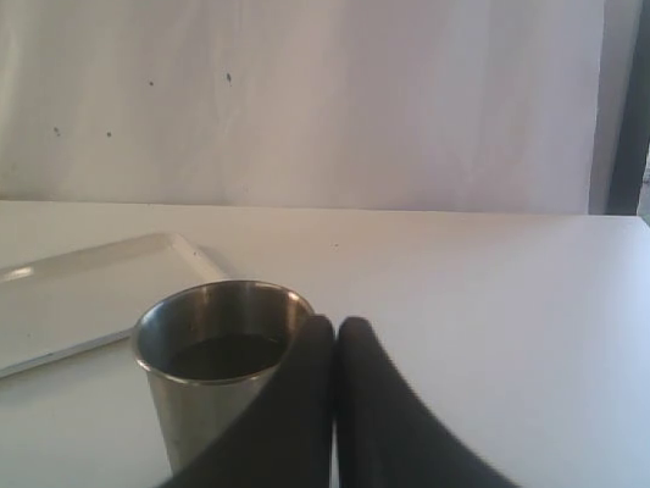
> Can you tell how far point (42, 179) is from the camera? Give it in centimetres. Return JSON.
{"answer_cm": 80.5}
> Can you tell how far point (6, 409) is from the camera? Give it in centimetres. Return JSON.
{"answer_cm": 43.1}
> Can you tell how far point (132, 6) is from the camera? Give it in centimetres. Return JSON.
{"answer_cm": 68.7}
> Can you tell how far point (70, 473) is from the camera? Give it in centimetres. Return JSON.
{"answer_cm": 37.4}
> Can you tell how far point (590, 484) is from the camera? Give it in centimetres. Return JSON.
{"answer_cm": 35.1}
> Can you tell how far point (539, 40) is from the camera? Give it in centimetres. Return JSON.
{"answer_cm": 64.4}
